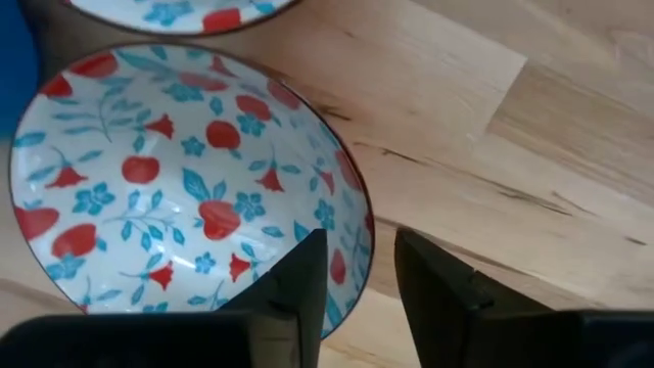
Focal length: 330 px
In the wrist camera frame, the gripper points at the bowl at (182, 168) by going up.
Along where the gripper points, the separation between its tips and the bowl at (182, 168) is 3.4 cm.
In the left-right direction, the bowl at (182, 168) is displaced from the claw by 7.3 cm to the left.
